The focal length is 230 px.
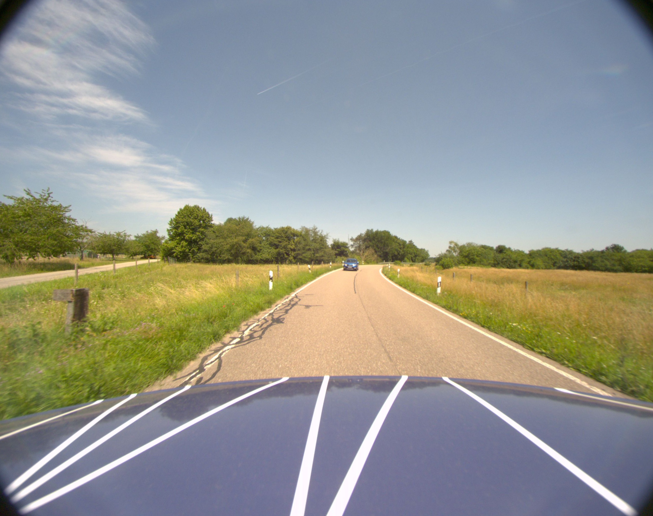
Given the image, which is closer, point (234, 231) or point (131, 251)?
point (234, 231)

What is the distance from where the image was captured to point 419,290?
460 inches

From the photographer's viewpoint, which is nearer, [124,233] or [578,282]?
[578,282]

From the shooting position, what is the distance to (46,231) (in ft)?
71.9

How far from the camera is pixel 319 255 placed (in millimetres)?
56999

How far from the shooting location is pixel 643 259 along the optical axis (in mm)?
69817

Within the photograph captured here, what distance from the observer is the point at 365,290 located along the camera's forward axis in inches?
464

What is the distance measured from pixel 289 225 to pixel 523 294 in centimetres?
5232

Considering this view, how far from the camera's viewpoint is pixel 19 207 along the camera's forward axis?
20.6 metres

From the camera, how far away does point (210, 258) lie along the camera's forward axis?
1912 inches

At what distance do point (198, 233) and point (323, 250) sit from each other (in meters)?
28.2

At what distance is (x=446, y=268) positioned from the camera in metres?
50.2

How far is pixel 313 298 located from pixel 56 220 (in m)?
30.4

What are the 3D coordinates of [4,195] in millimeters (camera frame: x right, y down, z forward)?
(-30339, -5826, 21810)

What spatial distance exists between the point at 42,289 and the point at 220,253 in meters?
40.0

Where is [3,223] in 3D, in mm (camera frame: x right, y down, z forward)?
(-26466, -2782, 18970)

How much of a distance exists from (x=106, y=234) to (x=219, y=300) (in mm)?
52311

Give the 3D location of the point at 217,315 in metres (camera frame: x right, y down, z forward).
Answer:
(-2.79, 1.48, 5.88)

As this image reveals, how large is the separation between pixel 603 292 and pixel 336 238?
54.8 m

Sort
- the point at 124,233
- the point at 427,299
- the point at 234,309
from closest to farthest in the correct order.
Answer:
1. the point at 234,309
2. the point at 427,299
3. the point at 124,233

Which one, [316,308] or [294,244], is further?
[294,244]

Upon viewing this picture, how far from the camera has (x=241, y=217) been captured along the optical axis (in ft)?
180

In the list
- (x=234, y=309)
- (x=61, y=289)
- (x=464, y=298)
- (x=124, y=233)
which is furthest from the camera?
(x=124, y=233)
